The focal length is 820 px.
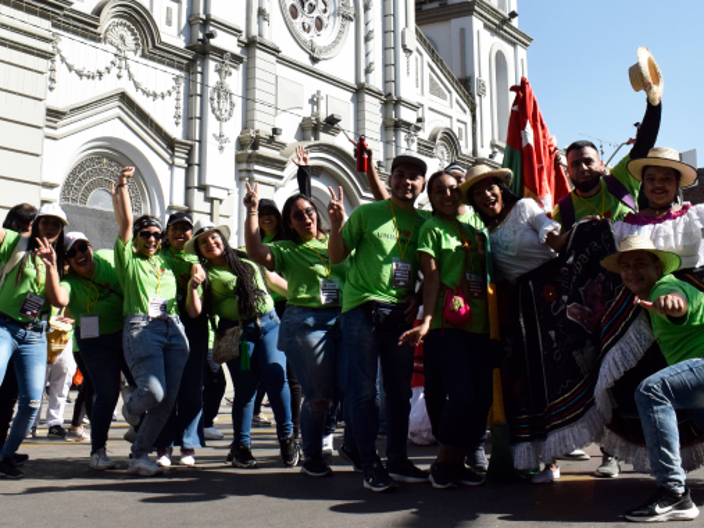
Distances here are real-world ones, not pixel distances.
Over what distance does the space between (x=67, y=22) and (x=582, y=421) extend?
12018mm

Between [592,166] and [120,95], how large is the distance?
440 inches

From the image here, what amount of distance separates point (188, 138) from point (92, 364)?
11218 millimetres

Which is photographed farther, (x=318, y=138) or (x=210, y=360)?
(x=318, y=138)

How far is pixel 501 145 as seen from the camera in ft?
87.3

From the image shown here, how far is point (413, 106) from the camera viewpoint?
876 inches

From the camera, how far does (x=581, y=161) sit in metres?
5.39

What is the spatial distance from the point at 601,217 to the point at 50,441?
5.56m

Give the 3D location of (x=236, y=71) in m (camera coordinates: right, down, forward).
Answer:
(-2.41, -4.03, 17.22)

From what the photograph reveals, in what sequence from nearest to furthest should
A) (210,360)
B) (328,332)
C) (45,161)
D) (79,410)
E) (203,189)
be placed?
(328,332)
(210,360)
(79,410)
(45,161)
(203,189)

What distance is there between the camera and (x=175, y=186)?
52.3 feet

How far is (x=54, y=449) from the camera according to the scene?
7078 millimetres

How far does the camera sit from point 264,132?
17508 mm

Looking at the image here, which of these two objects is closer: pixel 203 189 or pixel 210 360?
pixel 210 360

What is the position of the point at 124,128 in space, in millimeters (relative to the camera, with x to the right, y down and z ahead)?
(-4107, -2443, 14888)

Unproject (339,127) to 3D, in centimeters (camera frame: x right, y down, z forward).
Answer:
(-30, -331, 1985)

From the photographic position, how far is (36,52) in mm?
13084

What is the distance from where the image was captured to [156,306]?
5.53 m

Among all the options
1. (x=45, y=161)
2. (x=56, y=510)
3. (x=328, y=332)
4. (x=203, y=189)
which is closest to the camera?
(x=56, y=510)

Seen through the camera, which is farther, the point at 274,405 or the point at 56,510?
the point at 274,405

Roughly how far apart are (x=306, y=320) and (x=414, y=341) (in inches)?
38.3

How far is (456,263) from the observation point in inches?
190

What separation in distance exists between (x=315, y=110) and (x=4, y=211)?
28.6 feet
